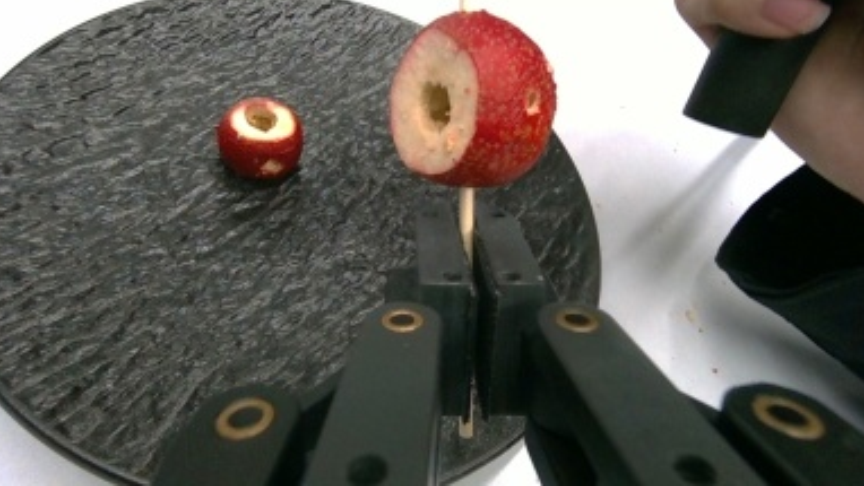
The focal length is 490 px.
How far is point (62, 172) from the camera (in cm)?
14.6
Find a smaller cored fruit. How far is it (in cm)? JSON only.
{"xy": [261, 136], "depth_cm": 16.2}
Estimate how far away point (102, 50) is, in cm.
17.5
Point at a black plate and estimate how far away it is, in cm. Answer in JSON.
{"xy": [100, 283], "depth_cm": 13.2}
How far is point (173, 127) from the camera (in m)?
0.173
